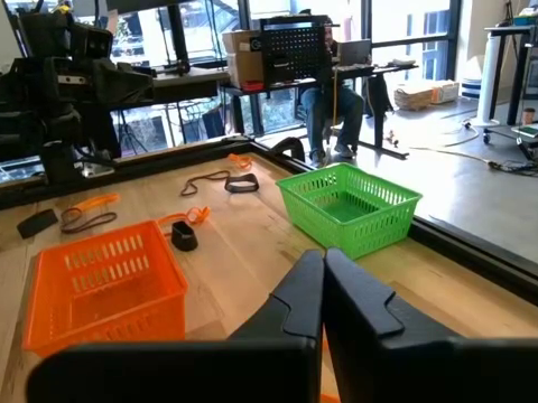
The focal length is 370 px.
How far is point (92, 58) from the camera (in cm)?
53.6
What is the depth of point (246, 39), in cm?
217.0
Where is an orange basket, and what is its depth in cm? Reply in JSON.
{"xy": [110, 286], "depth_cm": 38.2}
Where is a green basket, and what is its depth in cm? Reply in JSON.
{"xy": [349, 207], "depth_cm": 50.1}
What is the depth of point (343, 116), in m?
3.118
